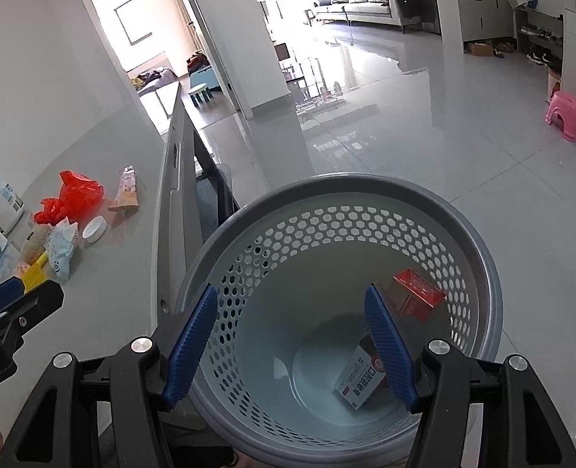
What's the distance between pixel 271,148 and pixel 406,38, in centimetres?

291 centimetres

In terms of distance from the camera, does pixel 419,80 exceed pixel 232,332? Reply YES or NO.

YES

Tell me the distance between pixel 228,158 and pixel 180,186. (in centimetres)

156 centimetres

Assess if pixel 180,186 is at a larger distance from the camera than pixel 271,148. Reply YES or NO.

NO

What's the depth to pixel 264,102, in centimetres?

232 centimetres

